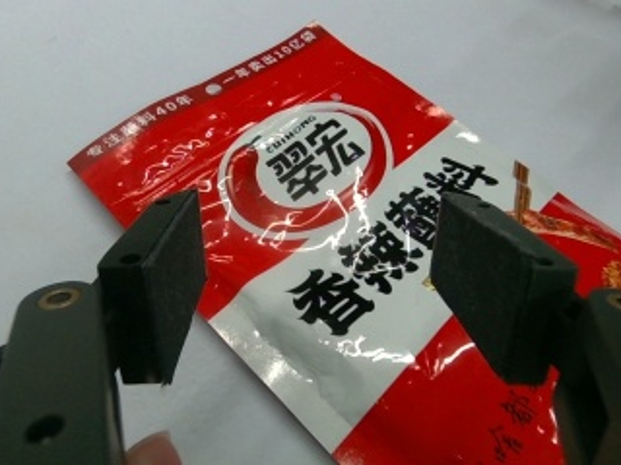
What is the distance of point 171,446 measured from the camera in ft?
0.418

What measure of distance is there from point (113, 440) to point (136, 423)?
0.310ft

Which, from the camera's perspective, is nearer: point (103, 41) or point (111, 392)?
point (111, 392)

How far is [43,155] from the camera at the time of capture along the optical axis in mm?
186

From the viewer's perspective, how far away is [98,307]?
69 millimetres

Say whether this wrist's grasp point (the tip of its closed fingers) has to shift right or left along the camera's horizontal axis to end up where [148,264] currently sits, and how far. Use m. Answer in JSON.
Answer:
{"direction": "left", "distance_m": 0.028}

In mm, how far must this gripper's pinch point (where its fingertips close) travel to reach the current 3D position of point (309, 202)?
67

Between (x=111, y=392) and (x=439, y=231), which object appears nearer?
(x=111, y=392)

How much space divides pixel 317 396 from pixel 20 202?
145mm

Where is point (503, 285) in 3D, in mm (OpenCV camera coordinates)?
(37, 10, 83)

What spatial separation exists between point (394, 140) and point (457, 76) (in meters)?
0.083

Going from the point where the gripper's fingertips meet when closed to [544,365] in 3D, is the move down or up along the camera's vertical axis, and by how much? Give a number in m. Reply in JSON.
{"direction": "down", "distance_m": 0.030}

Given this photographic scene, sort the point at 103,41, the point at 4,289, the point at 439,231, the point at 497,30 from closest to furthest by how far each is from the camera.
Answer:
the point at 439,231 < the point at 4,289 < the point at 103,41 < the point at 497,30

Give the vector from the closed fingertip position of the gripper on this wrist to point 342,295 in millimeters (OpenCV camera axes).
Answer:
(11, 27, 43)

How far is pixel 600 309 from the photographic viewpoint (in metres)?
0.070

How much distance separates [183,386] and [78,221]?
83 millimetres

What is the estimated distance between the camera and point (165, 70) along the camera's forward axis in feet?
0.742

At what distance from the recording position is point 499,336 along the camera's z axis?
0.084 metres

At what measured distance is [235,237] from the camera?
0.163 m

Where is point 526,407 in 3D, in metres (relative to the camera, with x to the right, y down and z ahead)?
(0.064, 0.052, 0.127)

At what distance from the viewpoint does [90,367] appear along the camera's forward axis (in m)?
0.057

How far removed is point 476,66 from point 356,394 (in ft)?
0.701

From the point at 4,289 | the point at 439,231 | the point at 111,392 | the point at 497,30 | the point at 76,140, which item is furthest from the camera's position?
the point at 497,30

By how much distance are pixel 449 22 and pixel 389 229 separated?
18.8cm

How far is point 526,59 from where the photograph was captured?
0.872 feet

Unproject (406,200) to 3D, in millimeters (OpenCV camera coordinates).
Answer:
(40, -13, 179)

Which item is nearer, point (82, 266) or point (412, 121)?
point (82, 266)
